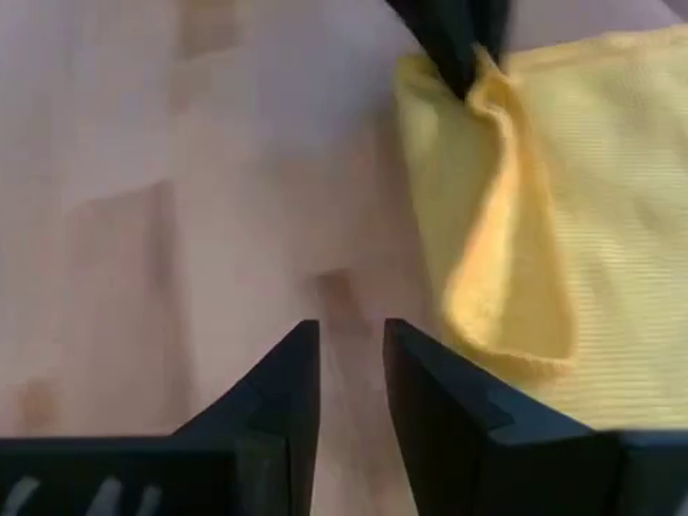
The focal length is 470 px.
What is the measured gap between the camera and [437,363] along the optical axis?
3.20 inches

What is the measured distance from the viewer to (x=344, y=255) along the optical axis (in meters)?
0.163

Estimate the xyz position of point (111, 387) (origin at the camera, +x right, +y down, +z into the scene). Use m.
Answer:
(-0.076, 0.042, 0.144)

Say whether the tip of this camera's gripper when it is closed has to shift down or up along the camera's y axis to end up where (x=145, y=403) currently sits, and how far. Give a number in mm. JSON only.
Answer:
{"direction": "down", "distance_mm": 27}

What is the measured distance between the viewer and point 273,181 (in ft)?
0.588

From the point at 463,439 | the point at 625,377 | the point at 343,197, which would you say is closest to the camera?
the point at 463,439

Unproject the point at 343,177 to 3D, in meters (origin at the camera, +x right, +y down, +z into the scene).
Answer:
(-0.001, -0.031, 0.179)

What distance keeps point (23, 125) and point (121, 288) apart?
106mm

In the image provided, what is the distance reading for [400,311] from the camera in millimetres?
153

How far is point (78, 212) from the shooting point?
17.6 centimetres

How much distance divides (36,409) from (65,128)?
124 mm

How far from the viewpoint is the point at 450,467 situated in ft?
0.229

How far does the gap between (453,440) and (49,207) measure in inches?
7.11

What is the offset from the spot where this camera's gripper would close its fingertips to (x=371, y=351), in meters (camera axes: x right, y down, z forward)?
(0.007, 0.011, 0.038)

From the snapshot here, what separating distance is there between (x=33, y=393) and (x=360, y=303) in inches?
4.41

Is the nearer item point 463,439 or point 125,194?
point 463,439

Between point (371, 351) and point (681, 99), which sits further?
point (681, 99)

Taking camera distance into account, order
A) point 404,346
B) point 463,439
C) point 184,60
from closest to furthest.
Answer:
point 463,439 → point 404,346 → point 184,60

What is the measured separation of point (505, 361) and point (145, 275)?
0.122m

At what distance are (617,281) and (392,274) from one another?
2.69 inches

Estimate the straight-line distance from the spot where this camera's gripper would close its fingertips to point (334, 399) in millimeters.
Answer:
39

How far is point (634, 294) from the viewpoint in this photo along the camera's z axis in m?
0.147

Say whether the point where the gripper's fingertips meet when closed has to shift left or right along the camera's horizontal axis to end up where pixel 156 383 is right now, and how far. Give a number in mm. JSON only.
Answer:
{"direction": "left", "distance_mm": 62}

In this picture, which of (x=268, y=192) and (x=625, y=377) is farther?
(x=268, y=192)

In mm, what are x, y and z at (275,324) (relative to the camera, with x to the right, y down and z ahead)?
(-23, 22, 152)

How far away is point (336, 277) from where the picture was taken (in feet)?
0.523

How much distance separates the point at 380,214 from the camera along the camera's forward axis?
170 mm
